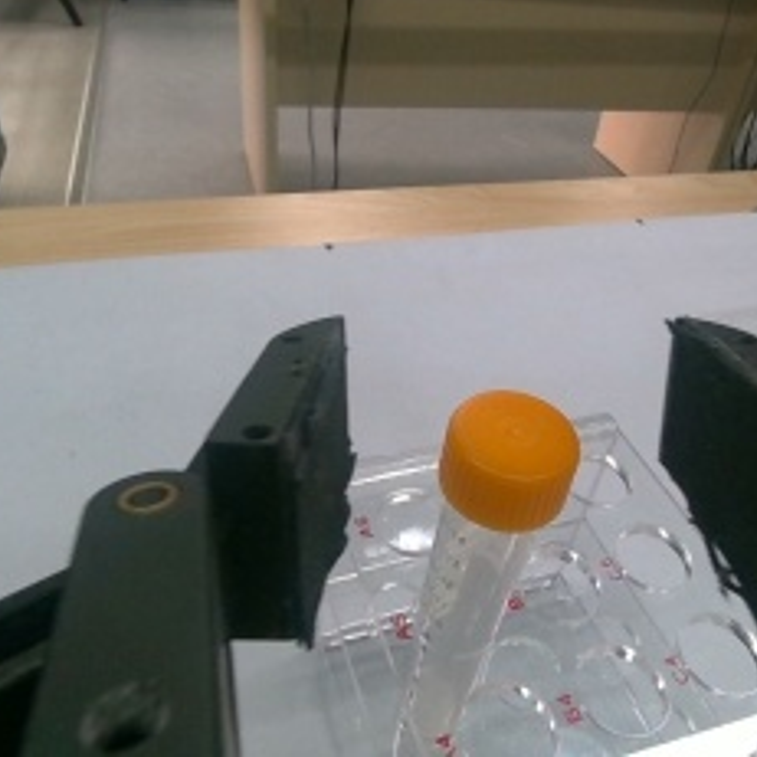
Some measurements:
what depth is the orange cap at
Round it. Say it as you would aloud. Four inches.
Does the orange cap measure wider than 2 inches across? No.
